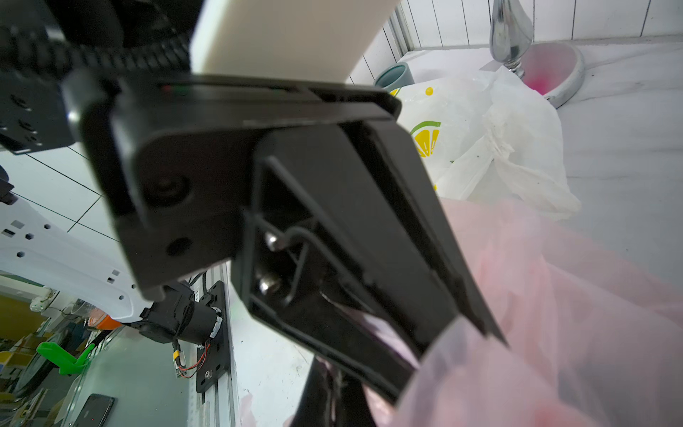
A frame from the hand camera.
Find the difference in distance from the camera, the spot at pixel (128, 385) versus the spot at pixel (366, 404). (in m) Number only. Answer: 0.470
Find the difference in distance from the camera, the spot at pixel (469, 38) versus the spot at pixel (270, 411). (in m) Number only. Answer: 0.219
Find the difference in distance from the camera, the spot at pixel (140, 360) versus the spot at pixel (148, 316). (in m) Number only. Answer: 0.206
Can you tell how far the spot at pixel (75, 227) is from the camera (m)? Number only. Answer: 0.549
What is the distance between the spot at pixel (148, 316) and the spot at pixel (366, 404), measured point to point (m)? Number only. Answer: 0.416
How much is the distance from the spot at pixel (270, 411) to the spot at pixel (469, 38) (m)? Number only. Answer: 0.753
